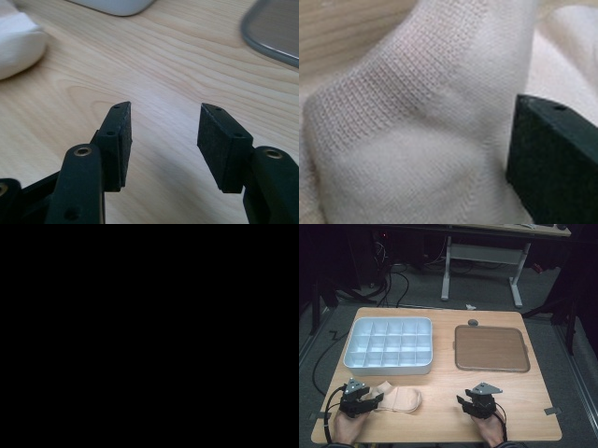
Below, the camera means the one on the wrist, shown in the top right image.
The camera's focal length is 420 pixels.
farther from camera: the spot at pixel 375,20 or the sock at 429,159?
the spot at pixel 375,20
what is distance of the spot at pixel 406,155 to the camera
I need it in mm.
102 millimeters
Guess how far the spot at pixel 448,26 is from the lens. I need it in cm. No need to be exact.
10 centimeters
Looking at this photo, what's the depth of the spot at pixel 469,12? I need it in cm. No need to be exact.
10 centimeters
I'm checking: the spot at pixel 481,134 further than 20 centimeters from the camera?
no
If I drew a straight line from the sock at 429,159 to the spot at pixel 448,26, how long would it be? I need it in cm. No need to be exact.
3 centimeters
